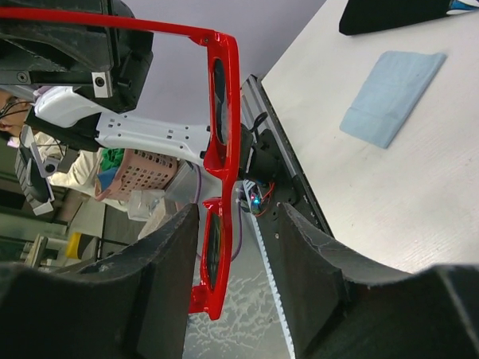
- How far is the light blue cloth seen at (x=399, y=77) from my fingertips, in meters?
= 0.399
